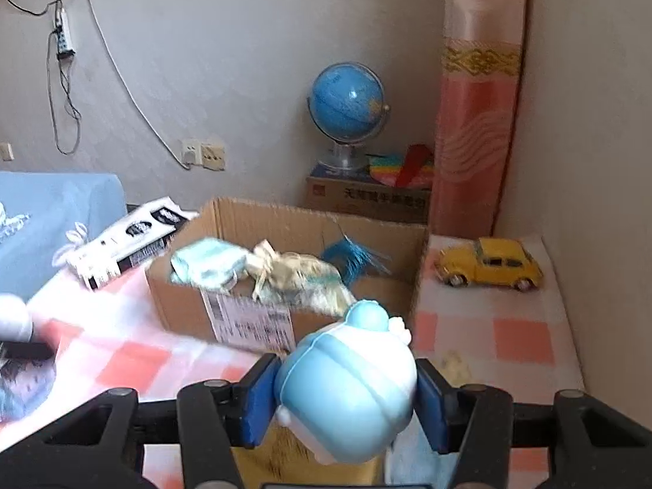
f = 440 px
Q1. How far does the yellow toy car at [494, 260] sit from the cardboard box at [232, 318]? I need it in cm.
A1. ~26.7 centimeters

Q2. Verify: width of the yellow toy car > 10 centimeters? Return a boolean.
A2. false

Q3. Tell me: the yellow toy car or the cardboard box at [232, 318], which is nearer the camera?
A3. the cardboard box

